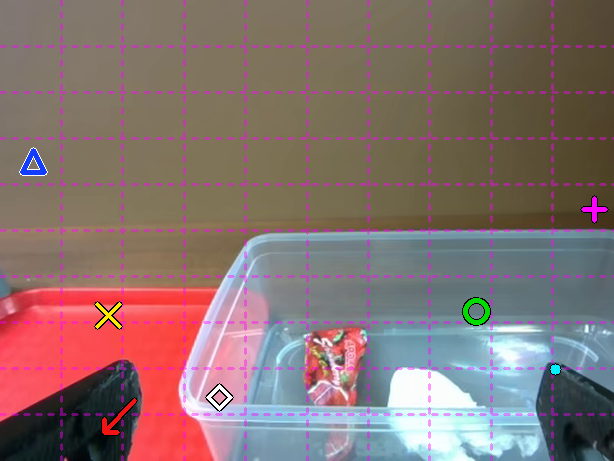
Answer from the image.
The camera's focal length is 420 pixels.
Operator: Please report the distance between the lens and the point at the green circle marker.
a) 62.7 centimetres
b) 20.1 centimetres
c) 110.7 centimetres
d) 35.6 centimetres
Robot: d) 35.6 centimetres
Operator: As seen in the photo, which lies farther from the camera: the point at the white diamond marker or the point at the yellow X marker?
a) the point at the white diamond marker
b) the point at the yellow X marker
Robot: b) the point at the yellow X marker
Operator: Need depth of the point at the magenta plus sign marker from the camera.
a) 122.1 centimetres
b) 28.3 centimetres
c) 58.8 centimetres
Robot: c) 58.8 centimetres
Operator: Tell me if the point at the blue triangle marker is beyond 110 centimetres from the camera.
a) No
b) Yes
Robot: a) No
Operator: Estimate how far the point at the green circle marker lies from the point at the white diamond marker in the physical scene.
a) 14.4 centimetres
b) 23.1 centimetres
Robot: b) 23.1 centimetres
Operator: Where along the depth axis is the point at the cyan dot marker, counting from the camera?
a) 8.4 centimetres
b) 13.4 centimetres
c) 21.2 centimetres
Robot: a) 8.4 centimetres
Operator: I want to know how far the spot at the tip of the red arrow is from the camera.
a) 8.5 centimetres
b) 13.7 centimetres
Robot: a) 8.5 centimetres
